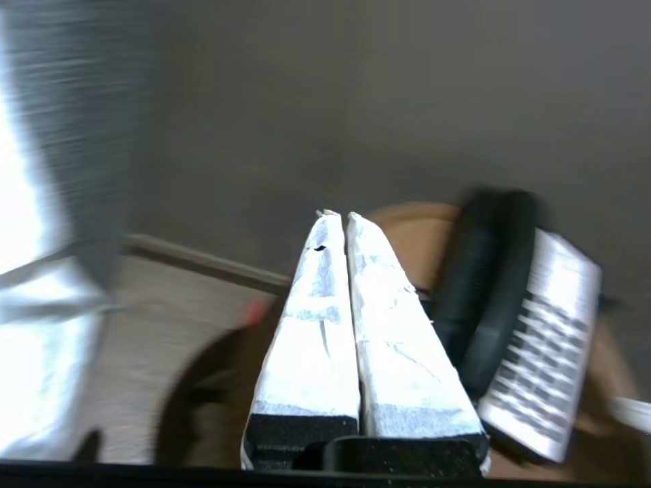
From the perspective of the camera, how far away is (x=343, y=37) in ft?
1.34

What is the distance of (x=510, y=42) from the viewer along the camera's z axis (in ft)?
1.31

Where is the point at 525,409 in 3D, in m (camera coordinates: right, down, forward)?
(0.163, 0.135, 0.365)

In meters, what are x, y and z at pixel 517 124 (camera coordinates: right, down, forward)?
(0.210, -0.131, 0.491)

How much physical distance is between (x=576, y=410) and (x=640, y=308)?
2.134 feet

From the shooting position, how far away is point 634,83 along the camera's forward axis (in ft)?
1.41

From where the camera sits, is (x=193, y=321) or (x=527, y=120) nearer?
(x=527, y=120)

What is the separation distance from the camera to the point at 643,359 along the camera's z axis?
1023 millimetres

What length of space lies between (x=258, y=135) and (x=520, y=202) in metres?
0.31

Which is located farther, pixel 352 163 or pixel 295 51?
pixel 352 163

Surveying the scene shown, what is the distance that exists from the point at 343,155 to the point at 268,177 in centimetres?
11.9

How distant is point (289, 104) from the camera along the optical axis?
0.49m

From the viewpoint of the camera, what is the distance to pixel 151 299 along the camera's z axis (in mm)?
863

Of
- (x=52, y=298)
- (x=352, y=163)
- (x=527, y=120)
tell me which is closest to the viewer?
(x=52, y=298)

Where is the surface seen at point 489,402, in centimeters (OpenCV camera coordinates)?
(13.1, 12.5, 35.4)

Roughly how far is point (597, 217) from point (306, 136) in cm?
42.2

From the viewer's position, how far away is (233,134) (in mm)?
550

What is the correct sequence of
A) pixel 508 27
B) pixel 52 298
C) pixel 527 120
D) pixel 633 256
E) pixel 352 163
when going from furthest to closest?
pixel 633 256
pixel 352 163
pixel 527 120
pixel 508 27
pixel 52 298

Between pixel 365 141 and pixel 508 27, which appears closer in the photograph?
pixel 508 27

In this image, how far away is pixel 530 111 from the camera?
47.1 cm

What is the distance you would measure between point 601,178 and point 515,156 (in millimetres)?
117

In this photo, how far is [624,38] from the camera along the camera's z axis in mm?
388

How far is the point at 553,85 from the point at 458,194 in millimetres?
201
